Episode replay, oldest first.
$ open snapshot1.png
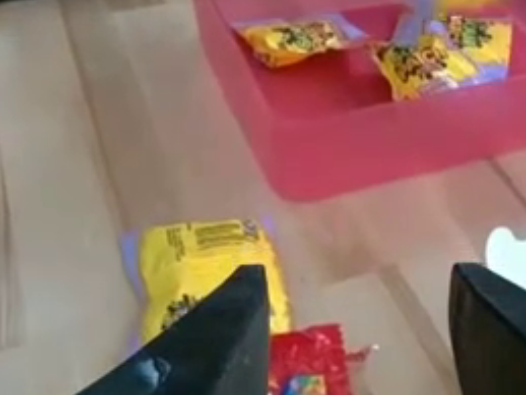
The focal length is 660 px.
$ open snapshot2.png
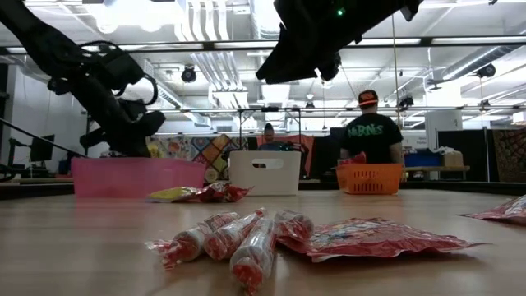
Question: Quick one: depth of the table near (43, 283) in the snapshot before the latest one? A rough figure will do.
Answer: around 322 mm

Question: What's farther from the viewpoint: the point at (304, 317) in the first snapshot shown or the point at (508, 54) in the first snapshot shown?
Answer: the point at (508, 54) in the first snapshot shown

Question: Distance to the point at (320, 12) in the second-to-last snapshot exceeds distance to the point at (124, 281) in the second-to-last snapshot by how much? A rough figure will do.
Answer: around 159 mm

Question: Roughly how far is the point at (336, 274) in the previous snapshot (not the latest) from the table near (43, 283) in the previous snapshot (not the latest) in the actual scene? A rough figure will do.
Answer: around 141 mm

